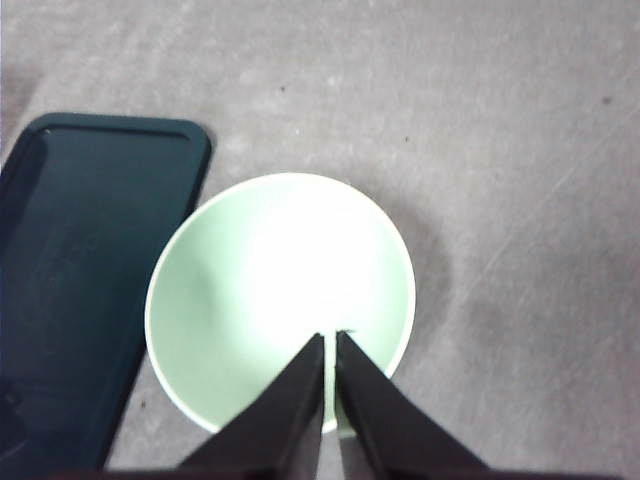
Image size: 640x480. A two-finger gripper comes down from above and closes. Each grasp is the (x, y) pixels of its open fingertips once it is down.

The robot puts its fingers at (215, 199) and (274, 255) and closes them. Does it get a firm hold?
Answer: Yes

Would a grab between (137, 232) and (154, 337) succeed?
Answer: No

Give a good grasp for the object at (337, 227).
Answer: [[329, 271], [332, 170]]

